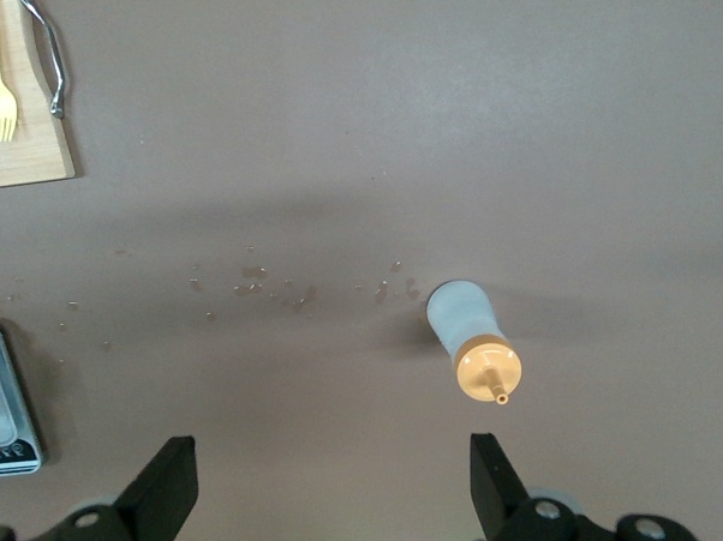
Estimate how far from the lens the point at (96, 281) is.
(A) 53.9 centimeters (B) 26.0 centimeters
(A)

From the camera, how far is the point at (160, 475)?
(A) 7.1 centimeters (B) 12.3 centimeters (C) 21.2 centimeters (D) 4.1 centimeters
(B)

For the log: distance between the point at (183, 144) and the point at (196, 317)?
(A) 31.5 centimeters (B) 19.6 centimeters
(B)

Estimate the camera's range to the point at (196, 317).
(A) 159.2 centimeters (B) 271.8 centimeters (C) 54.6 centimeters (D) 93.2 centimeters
(C)

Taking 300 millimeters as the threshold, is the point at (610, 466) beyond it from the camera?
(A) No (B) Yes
(B)

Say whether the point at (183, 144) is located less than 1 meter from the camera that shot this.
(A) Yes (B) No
(A)

